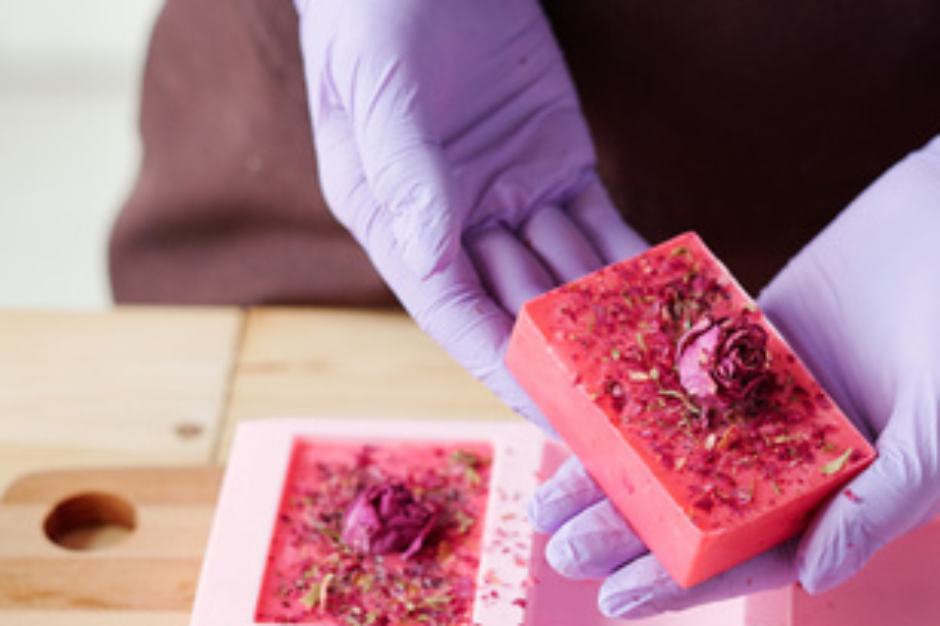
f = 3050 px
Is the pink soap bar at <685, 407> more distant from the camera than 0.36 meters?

Yep.

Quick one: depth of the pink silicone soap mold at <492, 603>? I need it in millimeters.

724 millimeters.

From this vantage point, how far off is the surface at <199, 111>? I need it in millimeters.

899 millimeters.

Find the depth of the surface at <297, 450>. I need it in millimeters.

764 millimeters.

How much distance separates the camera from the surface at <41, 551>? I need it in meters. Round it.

0.76 meters.

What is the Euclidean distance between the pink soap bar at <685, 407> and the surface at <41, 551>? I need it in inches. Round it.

7 inches.

